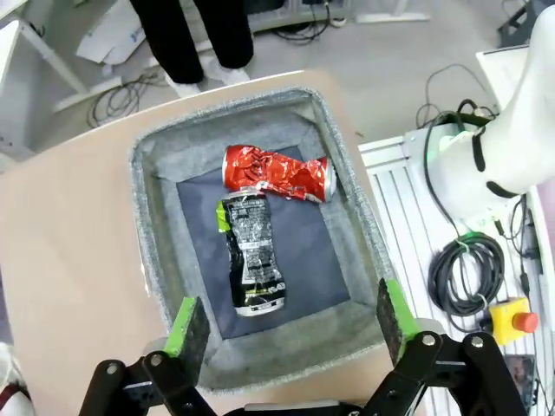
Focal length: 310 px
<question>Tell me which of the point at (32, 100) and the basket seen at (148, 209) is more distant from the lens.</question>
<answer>My answer is the point at (32, 100).</answer>
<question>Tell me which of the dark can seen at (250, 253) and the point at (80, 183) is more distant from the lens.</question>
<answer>My answer is the point at (80, 183).</answer>
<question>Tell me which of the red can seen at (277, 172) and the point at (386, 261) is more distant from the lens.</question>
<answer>My answer is the red can seen at (277, 172).</answer>
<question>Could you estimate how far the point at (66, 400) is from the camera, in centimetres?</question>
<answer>The point at (66, 400) sits about 33.5 cm away.</answer>
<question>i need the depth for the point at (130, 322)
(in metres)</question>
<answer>I'd say 0.362 m.</answer>
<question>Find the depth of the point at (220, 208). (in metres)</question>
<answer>The camera is 0.340 m from the point at (220, 208).</answer>
